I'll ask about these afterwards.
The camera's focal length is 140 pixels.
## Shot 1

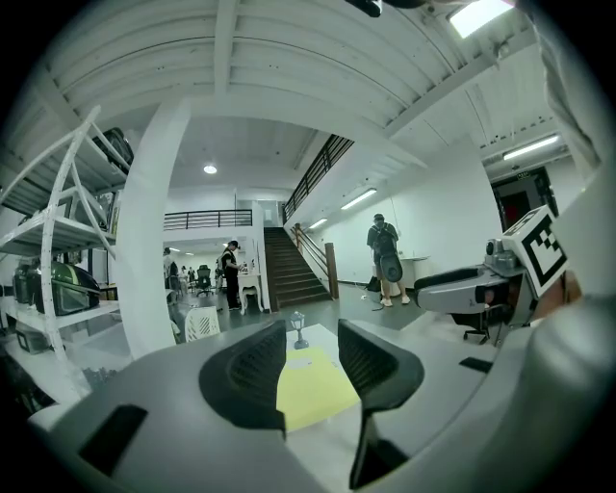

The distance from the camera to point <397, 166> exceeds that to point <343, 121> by four feet.
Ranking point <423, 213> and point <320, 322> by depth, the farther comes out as point <423, 213>.
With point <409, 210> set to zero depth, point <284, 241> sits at ten feet.
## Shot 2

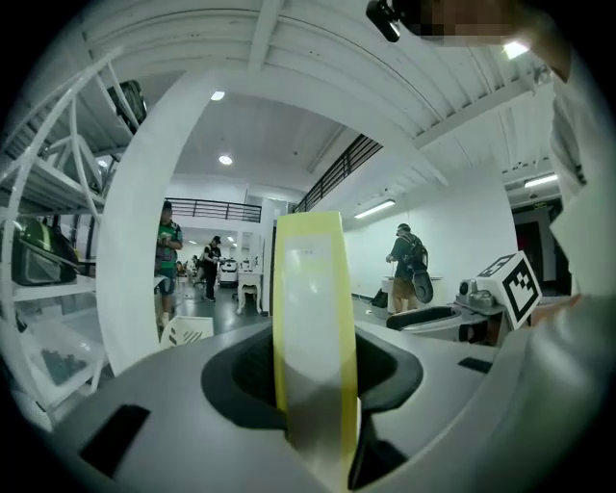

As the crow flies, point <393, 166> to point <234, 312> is twelve feet.
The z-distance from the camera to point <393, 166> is six feet.
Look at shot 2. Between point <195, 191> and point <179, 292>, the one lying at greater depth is point <195, 191>.
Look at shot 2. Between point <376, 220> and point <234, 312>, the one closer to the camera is point <234, 312>.
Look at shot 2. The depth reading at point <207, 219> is eighteen feet.
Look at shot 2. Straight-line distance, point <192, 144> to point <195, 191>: seven feet.
